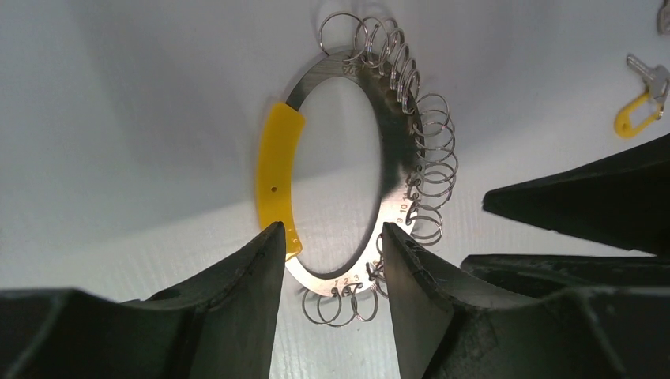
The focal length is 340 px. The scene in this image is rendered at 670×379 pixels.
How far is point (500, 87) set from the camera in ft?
0.665

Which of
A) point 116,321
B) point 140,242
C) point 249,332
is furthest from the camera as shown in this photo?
point 140,242

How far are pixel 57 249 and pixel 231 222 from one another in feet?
0.239

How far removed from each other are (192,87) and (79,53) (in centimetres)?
4.2

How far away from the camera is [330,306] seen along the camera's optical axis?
0.203 m

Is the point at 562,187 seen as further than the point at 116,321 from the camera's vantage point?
Yes

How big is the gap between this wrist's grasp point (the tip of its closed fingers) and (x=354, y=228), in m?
0.046

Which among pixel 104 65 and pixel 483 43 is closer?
pixel 104 65

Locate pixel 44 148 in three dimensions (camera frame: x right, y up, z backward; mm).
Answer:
(-118, 17, -135)

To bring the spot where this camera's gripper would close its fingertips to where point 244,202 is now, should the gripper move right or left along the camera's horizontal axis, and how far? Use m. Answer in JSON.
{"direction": "left", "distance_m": 0.044}

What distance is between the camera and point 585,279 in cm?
11.7

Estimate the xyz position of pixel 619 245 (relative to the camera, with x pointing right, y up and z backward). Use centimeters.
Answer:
(13.0, -2.5, -15.6)

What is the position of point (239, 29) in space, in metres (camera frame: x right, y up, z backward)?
(-0.043, 0.071, -0.148)

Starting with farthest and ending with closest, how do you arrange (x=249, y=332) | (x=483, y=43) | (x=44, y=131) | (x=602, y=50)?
1. (x=602, y=50)
2. (x=483, y=43)
3. (x=44, y=131)
4. (x=249, y=332)

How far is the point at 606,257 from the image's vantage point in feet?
0.405

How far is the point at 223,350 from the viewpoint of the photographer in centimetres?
6.9

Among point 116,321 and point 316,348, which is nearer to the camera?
point 116,321

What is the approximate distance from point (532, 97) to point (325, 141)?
13.9 centimetres

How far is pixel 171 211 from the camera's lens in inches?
6.21

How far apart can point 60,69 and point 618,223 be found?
0.781 ft

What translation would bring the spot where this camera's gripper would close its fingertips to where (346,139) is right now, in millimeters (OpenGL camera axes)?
(7, 45, -29)

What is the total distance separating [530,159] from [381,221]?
11.4 cm

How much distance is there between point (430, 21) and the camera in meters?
0.177

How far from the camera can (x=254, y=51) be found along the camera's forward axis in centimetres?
15.2

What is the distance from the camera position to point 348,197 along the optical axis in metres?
0.187

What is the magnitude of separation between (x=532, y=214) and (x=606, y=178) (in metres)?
0.038

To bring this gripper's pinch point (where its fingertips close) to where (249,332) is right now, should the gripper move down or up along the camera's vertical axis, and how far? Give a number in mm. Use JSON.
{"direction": "down", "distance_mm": 19}
